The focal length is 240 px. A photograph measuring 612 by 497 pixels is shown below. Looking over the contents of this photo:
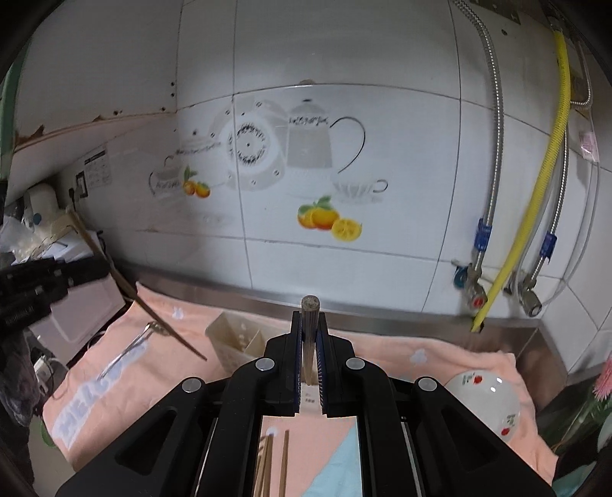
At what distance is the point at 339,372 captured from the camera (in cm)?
7.3

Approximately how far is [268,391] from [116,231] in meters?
0.704

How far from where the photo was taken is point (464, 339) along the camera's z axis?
358 mm

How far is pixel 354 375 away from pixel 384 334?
36.8cm

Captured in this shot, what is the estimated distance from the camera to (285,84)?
262 mm

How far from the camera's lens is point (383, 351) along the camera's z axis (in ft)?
1.326

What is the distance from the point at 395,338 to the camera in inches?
15.42

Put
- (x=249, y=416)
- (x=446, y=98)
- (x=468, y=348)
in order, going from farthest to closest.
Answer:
(x=468, y=348) > (x=446, y=98) > (x=249, y=416)

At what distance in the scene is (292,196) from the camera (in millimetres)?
347

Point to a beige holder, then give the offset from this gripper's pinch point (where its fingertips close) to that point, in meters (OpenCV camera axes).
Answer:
(237, 340), offset (-0.119, 0.103, 0.254)

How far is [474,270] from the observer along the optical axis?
288mm

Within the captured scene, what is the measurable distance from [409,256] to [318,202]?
0.163m

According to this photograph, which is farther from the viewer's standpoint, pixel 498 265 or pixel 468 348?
pixel 468 348

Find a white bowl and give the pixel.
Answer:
(493, 401)

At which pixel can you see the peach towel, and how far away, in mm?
(439, 355), 370 mm

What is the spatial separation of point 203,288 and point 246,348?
194 mm

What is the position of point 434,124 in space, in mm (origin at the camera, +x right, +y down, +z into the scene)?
(171, -179, 240)

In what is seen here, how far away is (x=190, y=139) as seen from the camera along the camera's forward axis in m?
0.334

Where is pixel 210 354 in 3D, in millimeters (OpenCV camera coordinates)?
(-199, 199, 439)

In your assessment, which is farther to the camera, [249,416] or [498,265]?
[498,265]
